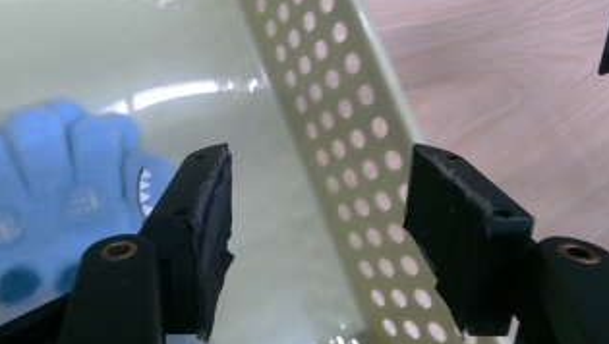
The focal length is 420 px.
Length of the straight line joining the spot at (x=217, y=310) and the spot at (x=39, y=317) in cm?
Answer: 14.6
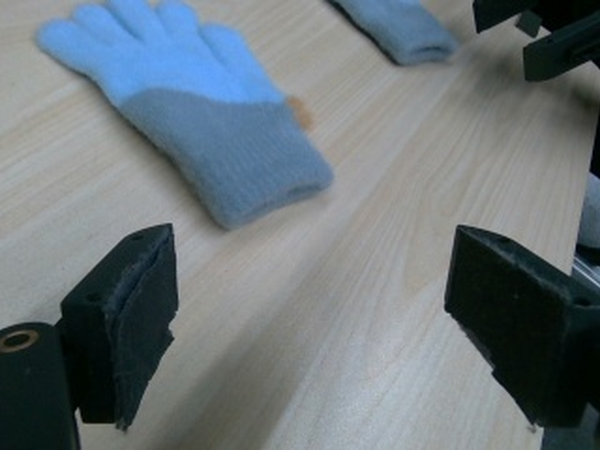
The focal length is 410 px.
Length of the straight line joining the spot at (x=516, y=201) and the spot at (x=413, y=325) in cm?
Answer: 11.2
